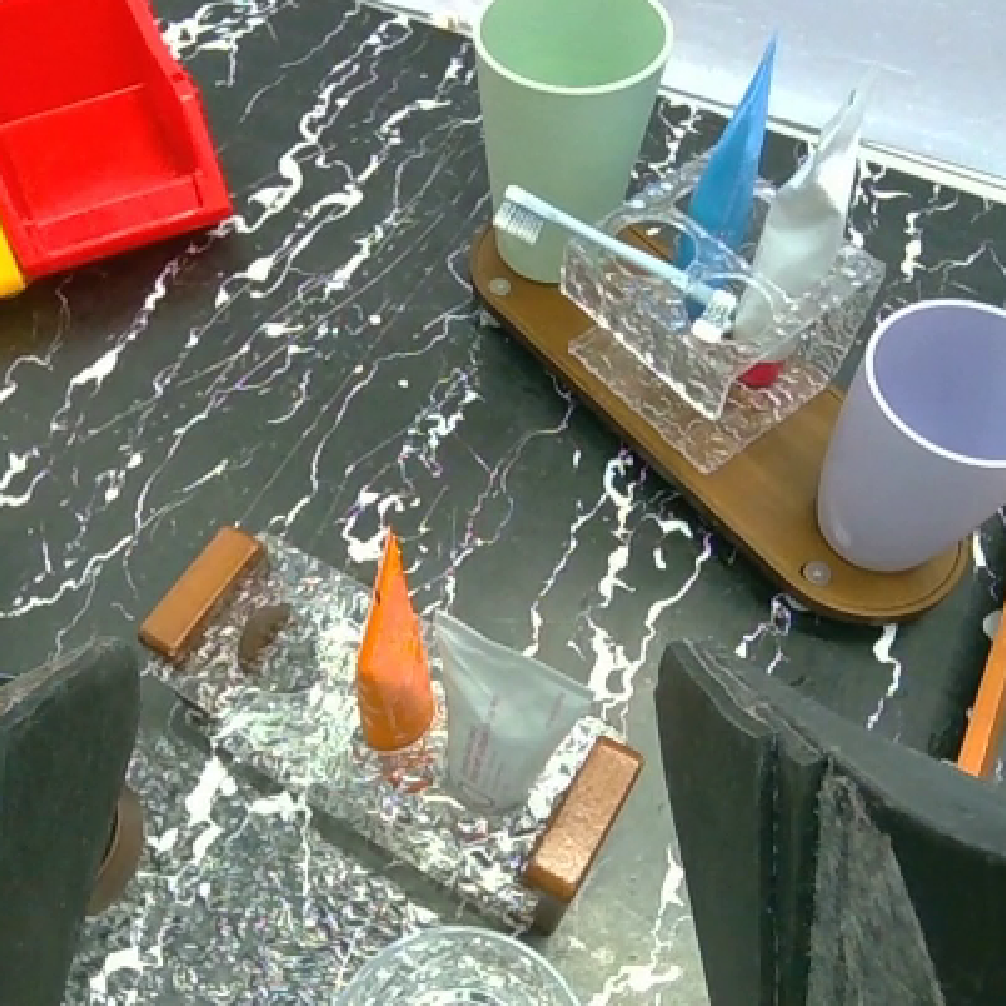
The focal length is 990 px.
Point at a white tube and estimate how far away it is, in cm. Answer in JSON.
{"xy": [511, 704], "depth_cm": 28.4}
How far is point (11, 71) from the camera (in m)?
0.61
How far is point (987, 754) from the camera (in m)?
0.40
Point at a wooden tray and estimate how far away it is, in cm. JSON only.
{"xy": [757, 496], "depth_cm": 45.9}
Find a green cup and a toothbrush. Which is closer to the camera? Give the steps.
Green cup: pixel (574, 46), depth ~ 46.6 cm
Toothbrush: pixel (524, 211), depth ~ 38.6 cm
Depths: 38.6 < 46.6
Closer: toothbrush
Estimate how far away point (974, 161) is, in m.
0.61
